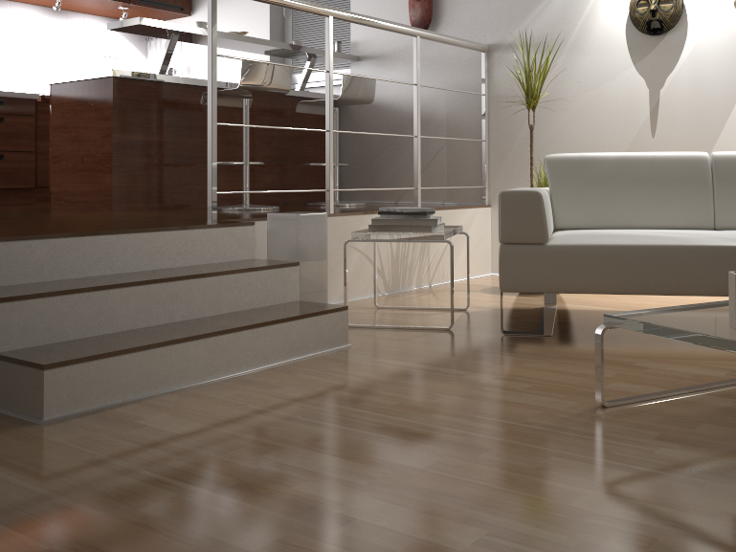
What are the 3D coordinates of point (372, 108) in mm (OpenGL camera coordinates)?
(32, 1198, -5931)

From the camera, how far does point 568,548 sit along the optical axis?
1474 mm

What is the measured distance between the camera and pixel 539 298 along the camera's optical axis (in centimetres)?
438

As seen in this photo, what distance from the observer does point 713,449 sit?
6.42 feet

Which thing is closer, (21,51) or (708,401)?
(708,401)

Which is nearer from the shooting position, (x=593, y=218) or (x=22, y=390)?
(x=22, y=390)

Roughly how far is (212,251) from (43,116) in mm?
3516

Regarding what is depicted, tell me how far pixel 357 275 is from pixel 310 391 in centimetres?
188

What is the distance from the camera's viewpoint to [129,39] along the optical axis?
7.35 m

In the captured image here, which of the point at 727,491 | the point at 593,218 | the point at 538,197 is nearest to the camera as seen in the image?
the point at 727,491

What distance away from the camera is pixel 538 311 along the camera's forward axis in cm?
395

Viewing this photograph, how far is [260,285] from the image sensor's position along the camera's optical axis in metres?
3.18

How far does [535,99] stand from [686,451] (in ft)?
9.61

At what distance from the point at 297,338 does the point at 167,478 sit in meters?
1.16

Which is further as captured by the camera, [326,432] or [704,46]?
[704,46]

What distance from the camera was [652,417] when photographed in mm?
2214

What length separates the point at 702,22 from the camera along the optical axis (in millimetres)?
4408

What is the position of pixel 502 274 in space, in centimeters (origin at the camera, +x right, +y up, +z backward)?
(52, 1, -321)

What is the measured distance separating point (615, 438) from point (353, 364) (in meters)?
1.08

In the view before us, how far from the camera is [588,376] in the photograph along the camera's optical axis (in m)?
2.67

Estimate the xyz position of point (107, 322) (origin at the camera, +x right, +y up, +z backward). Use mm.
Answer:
(-803, -139, -2690)

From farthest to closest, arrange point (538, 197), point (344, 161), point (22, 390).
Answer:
1. point (344, 161)
2. point (538, 197)
3. point (22, 390)

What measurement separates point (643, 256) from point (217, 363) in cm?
157
